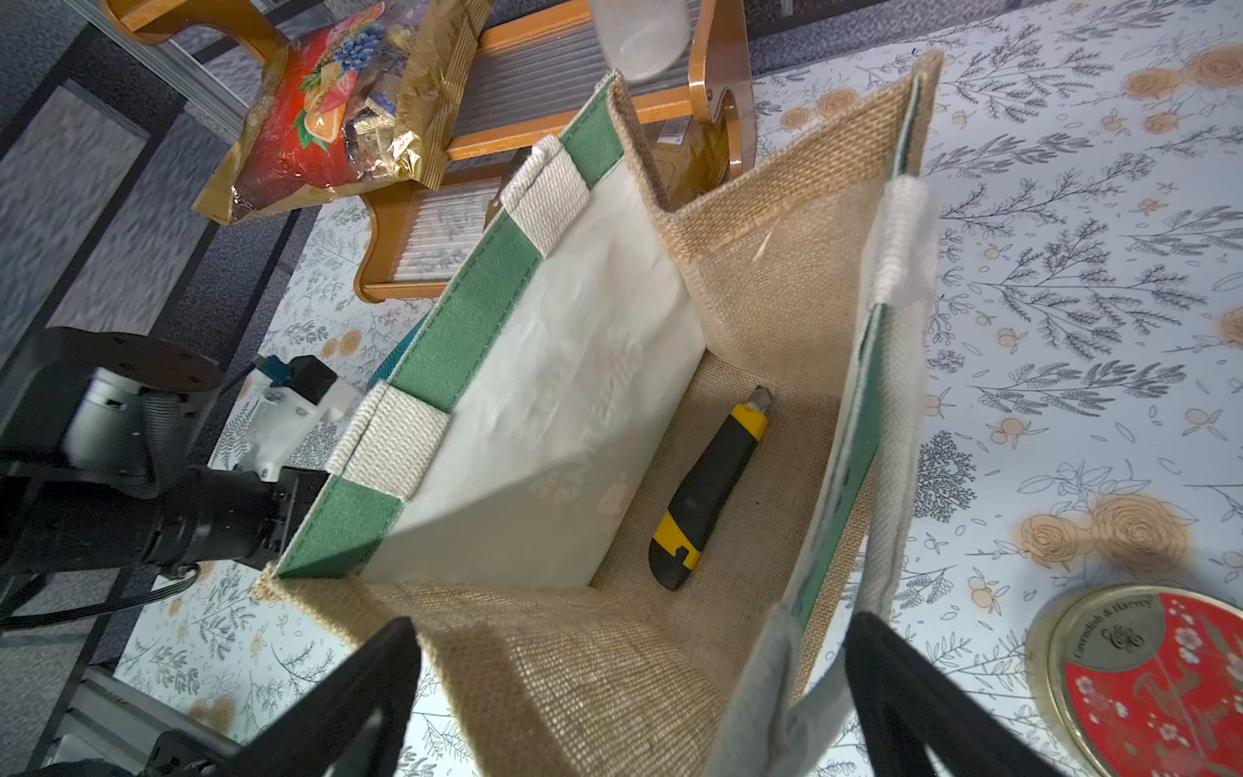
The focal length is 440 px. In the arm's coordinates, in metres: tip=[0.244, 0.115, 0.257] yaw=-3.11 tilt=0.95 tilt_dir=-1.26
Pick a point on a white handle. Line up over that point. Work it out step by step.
White handle: at (893, 268)
Where the gripper would land: (756, 620)
Gap right in the picture ≈ 0.071 m
Gap up in the picture ≈ 0.085 m
Picture right, in the arm's axes = (cos(yaw), sin(yaw)) = (cos(-3.11), sin(-3.11)) = (-1.000, -0.032)
Picture up, in the arm's axes = (-sin(yaw), cos(yaw)) = (0.032, -1.000)
Move = gap right * picture right + gap up * picture up = 0.071 * (-1.000, -0.032) + 0.085 * (0.032, -1.000) = (-0.068, -0.087) m
Goal = tip + move = (0.244, 0.115) + (-0.068, -0.087) = (0.176, 0.028) m
Distance to move = sqrt((-0.068)^2 + (-0.087)^2) = 0.110 m
Already lined up (within 0.02 m)? 0.110 >= 0.02, so no
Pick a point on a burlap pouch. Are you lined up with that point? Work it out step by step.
Burlap pouch: at (772, 268)
Where the gripper would land: (756, 620)
Gap right in the picture ≈ 0.041 m
Gap up in the picture ≈ 0.140 m
Picture right, in the arm's axes = (cos(yaw), sin(yaw)) = (cos(-3.11), sin(-3.11)) = (-1.000, -0.032)
Picture up, in the arm's axes = (-sin(yaw), cos(yaw)) = (0.032, -1.000)
Move = gap right * picture right + gap up * picture up = 0.041 * (-1.000, -0.032) + 0.140 * (0.032, -1.000) = (-0.037, -0.141) m
Goal = tip + move = (0.244, 0.115) + (-0.037, -0.141) = (0.207, -0.026) m
Distance to move = sqrt((-0.037)^2 + (-0.141)^2) = 0.146 m
Lined up (within 0.02 m)? 0.146 >= 0.02, so no
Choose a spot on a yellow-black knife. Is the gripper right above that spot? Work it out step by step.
Yellow-black knife: at (712, 498)
Where the gripper would land: (756, 620)
Gap right in the picture ≈ -0.023 m
Gap up in the picture ≈ 0.080 m
Picture right, in the arm's axes = (cos(yaw), sin(yaw)) = (cos(-3.11), sin(-3.11)) = (-1.000, -0.032)
Picture up, in the arm's axes = (-sin(yaw), cos(yaw)) = (0.032, -1.000)
Move = gap right * picture right + gap up * picture up = -0.023 * (-1.000, -0.032) + 0.080 * (0.032, -1.000) = (0.026, -0.079) m
Goal = tip + move = (0.244, 0.115) + (0.026, -0.079) = (0.270, 0.036) m
Distance to move = sqrt(0.026^2 + (-0.079)^2) = 0.083 m
Lined up (within 0.02 m)? 0.083 >= 0.02, so no
